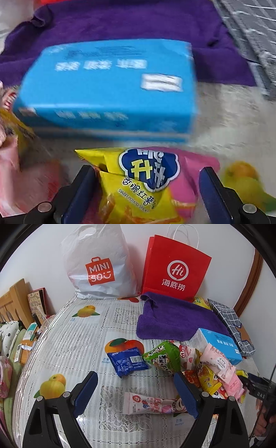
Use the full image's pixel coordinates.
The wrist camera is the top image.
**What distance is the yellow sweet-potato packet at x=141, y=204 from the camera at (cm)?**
9.2 cm

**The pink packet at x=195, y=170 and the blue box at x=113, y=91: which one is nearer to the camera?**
the pink packet

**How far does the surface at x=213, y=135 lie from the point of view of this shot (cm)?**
17.3 cm

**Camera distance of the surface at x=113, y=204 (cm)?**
9.2 cm

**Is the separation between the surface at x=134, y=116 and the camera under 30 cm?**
yes

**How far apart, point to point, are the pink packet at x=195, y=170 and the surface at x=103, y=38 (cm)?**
24.2 cm

